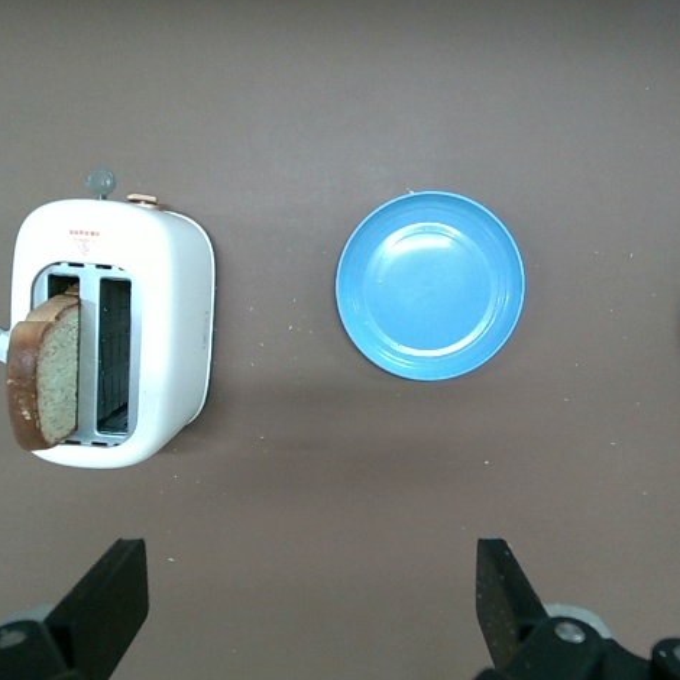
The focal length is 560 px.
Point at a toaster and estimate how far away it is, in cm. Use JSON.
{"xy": [136, 259], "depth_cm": 44.3}
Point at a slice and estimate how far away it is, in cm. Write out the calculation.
Position in the image: (44, 340)
Edges: (43, 303), (43, 447)
Apparent span = 447 - 303 = 144 px
Actual span: about 10.6 cm
Distance = focal length * actual span / apparent span = 560 * 10.6 / 144 = 41.2 cm
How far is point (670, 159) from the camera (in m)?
0.601
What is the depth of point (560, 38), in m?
0.582
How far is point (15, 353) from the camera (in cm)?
37.6
